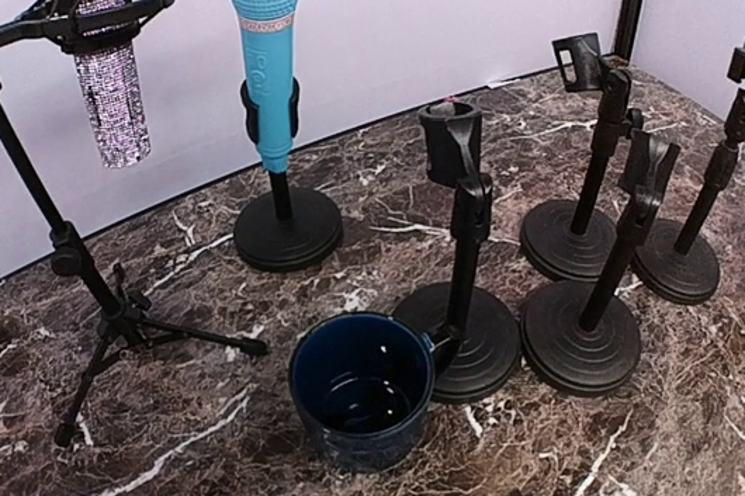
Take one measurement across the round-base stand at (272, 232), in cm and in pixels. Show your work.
Actual span: about 10.6 cm
Edges: (235, 240), (340, 220)
Span in pixels = sqrt((340 - 235)^2 + (240 - 220)^2) = 107 px
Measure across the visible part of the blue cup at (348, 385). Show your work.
Actual span: about 8.8 cm
Edges: (291, 362), (425, 417)
Span in pixels = sqrt((425 - 291)^2 + (417 - 362)^2) = 145 px
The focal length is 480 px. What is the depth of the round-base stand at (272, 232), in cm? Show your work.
Distance = focal length * actual span / span in pixels = 480 * 10.6 / 107 = 47.6 cm
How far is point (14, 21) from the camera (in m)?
0.20
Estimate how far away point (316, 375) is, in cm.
31.8
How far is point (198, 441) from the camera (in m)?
0.36
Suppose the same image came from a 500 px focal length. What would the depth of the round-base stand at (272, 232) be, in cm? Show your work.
Distance = focal length * actual span / span in pixels = 500 * 10.6 / 107 = 49.5 cm
